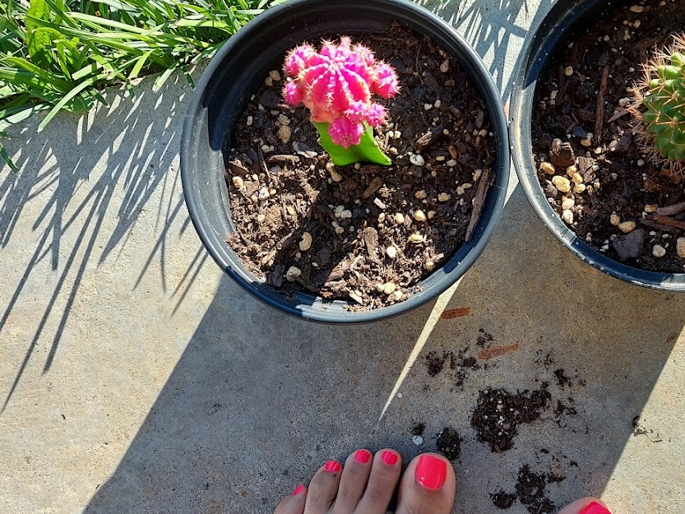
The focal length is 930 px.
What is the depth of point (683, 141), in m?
0.459
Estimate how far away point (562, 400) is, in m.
0.599
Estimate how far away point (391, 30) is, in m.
0.533
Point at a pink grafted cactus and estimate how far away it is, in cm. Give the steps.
Pixel: (340, 89)
Endpoints: (289, 52), (382, 122)
Apparent size = sqrt((382 - 289)^2 + (122 - 52)^2) = 116 px
Physical size ≈ 5.6 cm
Distance = focal length * physical size / apparent size = 930 * 5.6 / 116 = 44.9 cm
